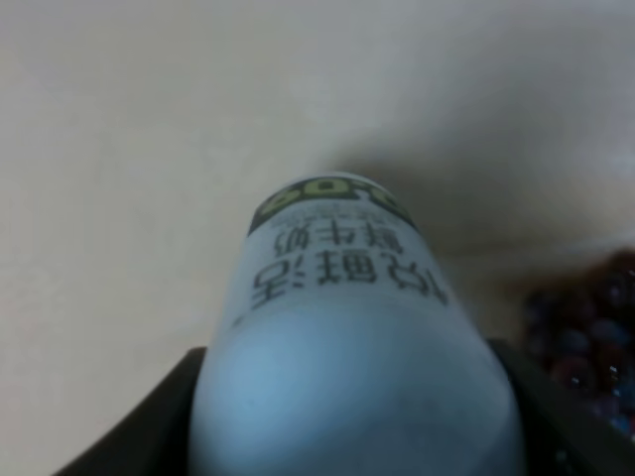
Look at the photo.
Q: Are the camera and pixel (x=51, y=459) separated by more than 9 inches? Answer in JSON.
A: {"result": true}
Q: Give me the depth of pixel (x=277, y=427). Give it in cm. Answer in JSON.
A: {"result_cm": 7.6}
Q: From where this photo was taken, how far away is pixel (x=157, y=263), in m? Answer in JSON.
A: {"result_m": 0.272}
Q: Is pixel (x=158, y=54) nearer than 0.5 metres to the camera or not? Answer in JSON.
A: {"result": true}
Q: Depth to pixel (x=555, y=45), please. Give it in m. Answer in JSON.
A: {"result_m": 0.286}
